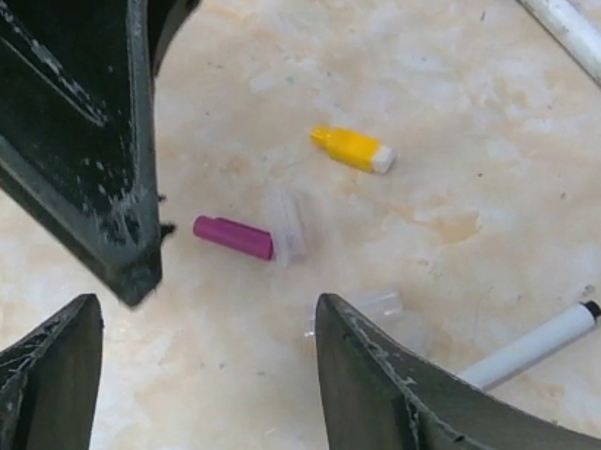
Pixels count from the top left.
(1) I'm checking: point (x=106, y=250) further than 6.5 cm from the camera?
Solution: Yes
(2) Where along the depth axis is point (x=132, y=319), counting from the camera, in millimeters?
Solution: 297 mm
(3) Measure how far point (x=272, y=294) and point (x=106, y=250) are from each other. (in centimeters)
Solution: 16.0 cm
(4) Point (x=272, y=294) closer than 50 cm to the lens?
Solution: Yes
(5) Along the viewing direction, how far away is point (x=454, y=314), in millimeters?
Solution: 272 mm
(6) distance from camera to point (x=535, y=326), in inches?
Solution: 10.4 in
